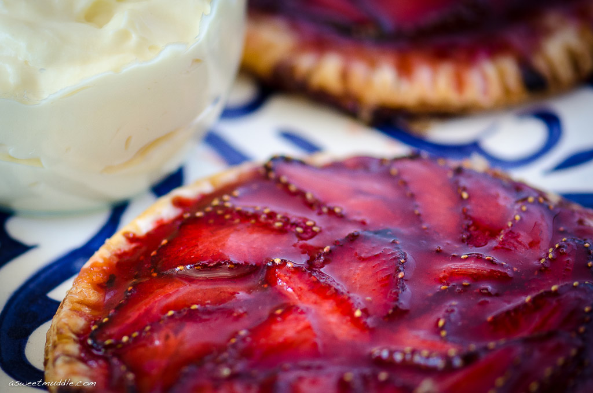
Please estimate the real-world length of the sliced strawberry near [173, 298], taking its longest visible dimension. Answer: close to 0.032 m
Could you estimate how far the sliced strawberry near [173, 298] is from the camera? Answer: That's 0.143 m.
